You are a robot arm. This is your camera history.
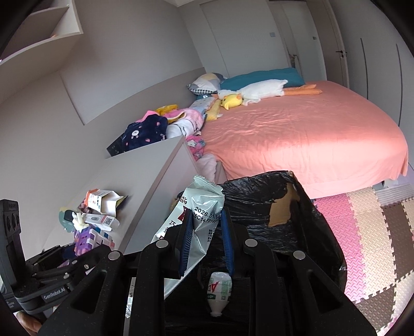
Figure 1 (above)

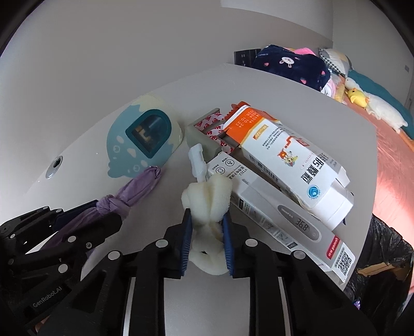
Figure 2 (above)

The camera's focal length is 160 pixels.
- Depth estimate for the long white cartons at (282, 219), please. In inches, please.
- around 4.1 inches
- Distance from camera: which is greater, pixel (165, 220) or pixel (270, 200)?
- pixel (165, 220)
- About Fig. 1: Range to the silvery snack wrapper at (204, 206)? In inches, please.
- around 4.6 inches
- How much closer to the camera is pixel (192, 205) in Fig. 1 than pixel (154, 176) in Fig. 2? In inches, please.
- 1.5 inches
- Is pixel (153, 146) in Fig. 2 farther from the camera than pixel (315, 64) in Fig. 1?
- no
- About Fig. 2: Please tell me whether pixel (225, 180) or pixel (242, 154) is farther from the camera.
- pixel (242, 154)
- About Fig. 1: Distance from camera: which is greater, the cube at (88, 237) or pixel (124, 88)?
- pixel (124, 88)
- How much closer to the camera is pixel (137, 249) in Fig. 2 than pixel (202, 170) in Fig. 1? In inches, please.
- 26.0 inches
